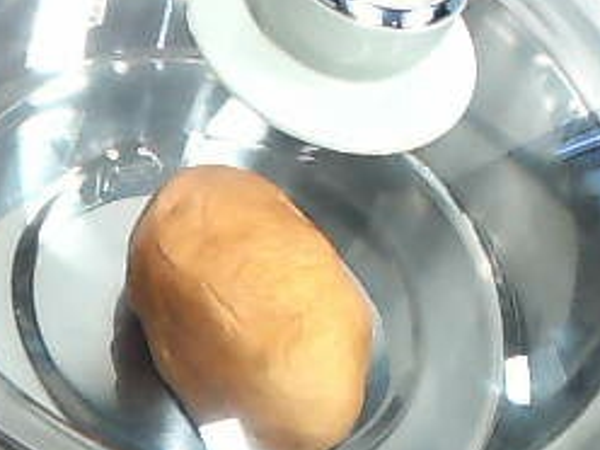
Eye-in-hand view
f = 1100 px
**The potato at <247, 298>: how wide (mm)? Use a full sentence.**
Measured across, the potato at <247, 298> comes to 87 millimetres.

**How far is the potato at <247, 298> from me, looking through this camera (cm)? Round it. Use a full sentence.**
The potato at <247, 298> is at a depth of 30 centimetres.

